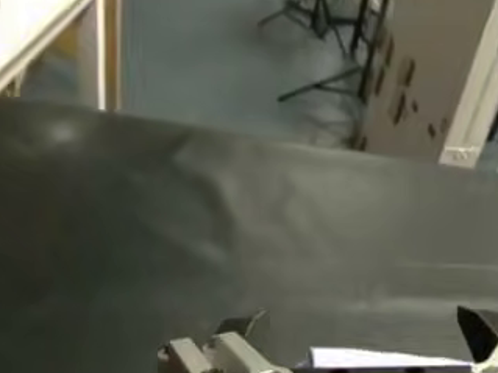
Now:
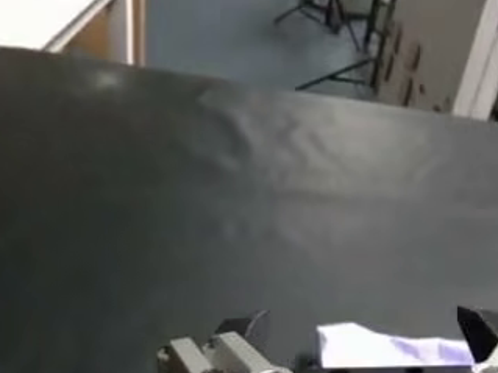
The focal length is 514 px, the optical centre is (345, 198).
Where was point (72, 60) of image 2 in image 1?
[21, 100]
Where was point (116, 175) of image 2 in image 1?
[65, 276]
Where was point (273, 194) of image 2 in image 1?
[267, 294]
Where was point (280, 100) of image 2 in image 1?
[272, 154]
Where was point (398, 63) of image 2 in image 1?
[390, 76]
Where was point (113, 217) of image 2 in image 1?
[56, 346]
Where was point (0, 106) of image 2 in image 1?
out of view
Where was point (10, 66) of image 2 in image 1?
out of view
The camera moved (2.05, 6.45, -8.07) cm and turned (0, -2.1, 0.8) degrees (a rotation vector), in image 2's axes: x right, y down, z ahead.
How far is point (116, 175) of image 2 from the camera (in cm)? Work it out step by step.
In image 1: (65, 276)
Lens distortion: small
Without the rotation = (65, 276) rotated by (0, 2.1, -0.8) degrees = (90, 278)
Shift in y = 278 - 175 = 103 px
Pixels from centre = 278 - 198 = 80 px
Depth = (focal length * move down - pixels from centre * move ahead) / shift = (514 * 6.45 - 80 * (-8.07)) / 103 = (3315.3 - (-645.6)) / 103 = 3960.9 / 103 = 38.5 cm
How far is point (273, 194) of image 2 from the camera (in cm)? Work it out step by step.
In image 1: (267, 294)
Lens distortion: small
Without the rotation = (267, 294) rotated by (0, 2.1, -0.8) degrees = (288, 294)
Shift in y = 294 - 194 = 100 px
Pixels from centre = 294 - 198 = 96 px
Depth = (focal length * move down - pixels from centre * move ahead) / shift = (514 * 6.45 - 96 * (-8.07)) / 100 = (3315.3 - (-774.72)) / 100 = 4090.02 / 100 = 40.9 cm
